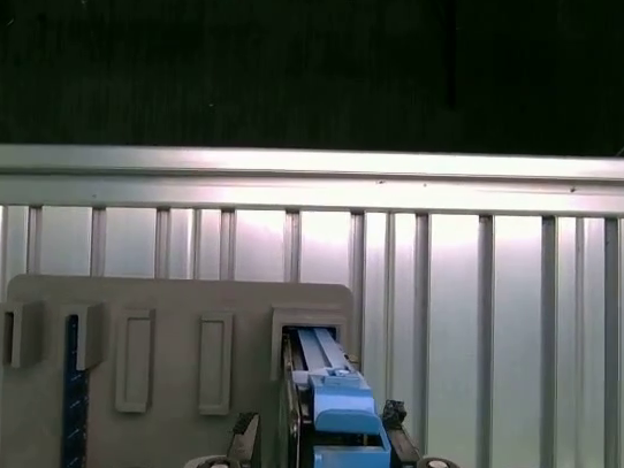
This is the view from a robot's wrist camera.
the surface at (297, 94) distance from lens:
106.2 centimeters
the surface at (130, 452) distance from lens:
25.7 centimeters
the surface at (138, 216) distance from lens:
27.2 centimeters
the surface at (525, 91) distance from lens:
110.0 centimeters
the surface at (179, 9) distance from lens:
105.8 centimeters
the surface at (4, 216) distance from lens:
26.7 centimeters
